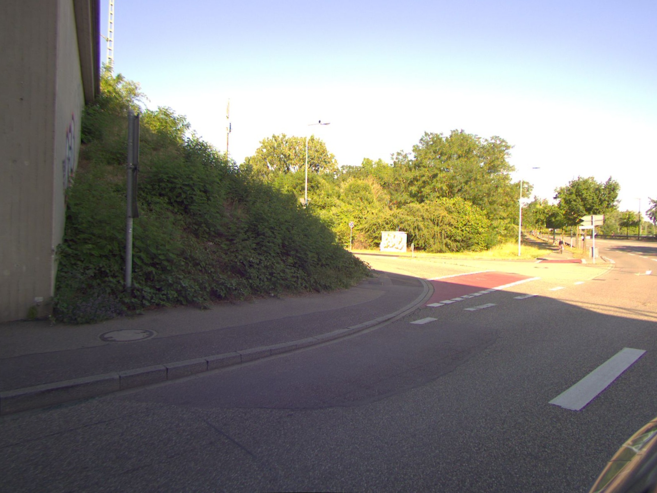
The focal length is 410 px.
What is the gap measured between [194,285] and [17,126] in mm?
3652

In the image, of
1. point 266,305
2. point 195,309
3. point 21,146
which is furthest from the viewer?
point 266,305

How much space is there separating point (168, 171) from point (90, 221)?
325cm

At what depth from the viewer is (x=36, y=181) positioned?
595 cm

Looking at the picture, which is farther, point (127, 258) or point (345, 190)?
point (345, 190)

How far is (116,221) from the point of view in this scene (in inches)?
294

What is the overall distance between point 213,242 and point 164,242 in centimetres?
188

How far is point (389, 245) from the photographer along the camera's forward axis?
4321 cm

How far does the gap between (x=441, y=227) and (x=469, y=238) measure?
2.92 meters

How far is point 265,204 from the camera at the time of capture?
11430 mm

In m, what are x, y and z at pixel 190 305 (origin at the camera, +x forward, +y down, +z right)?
(7.41, 1.05, -2.55)

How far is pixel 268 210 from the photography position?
1144cm

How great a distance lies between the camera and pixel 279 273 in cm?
949

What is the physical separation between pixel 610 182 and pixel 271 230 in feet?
142

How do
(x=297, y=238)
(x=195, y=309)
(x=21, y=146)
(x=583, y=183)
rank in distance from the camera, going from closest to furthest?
(x=21, y=146)
(x=195, y=309)
(x=297, y=238)
(x=583, y=183)

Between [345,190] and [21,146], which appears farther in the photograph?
[345,190]

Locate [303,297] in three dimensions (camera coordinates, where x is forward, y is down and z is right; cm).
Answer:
(942, 113, -59)

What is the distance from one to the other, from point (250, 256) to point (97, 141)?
7.60 meters

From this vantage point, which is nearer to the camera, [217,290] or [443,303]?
[217,290]

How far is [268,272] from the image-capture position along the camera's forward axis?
383 inches

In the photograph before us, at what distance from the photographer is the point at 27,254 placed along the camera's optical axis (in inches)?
234

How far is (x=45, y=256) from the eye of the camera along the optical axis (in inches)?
239

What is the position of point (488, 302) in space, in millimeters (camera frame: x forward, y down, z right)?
(10321, 1338, 3936)
